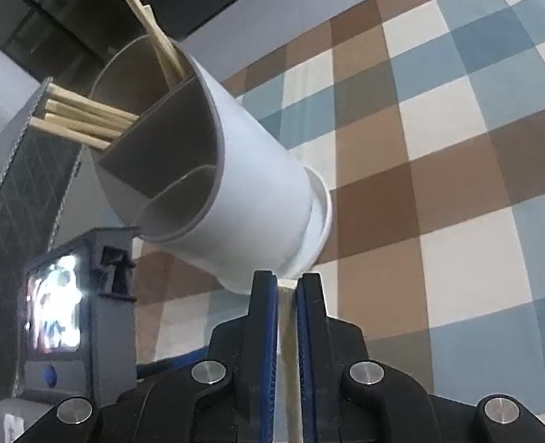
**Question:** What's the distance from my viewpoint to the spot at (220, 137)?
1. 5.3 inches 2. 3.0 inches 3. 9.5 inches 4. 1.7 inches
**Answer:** 3

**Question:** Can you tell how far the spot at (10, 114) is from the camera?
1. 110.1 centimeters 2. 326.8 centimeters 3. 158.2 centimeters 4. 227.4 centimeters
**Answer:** 4

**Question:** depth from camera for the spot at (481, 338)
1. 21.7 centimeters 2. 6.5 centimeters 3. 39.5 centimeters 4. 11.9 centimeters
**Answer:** 1

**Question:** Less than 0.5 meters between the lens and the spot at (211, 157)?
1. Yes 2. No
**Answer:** 1

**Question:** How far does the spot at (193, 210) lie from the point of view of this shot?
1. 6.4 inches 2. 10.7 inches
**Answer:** 2

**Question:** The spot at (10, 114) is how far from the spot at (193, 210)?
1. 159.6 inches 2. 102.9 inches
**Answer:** 2

